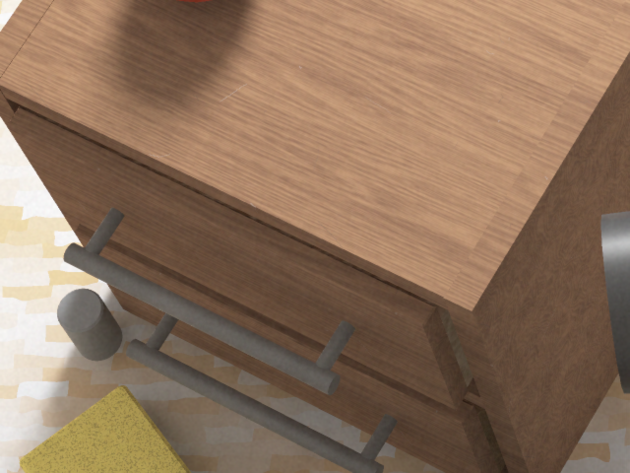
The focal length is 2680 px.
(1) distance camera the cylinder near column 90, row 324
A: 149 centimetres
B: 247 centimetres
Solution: A: 149 centimetres
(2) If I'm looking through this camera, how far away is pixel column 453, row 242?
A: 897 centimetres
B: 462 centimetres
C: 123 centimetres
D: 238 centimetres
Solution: C: 123 centimetres
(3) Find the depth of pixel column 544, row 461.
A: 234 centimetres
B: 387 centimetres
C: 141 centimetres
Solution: C: 141 centimetres
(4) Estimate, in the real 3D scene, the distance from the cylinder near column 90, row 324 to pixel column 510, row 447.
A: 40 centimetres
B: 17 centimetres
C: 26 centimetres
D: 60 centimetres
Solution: C: 26 centimetres
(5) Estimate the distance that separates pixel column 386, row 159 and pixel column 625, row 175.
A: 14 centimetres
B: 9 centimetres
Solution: A: 14 centimetres
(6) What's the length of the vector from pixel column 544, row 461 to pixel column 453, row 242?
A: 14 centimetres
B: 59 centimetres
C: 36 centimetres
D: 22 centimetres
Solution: D: 22 centimetres
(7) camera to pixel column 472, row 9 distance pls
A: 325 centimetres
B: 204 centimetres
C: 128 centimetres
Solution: C: 128 centimetres
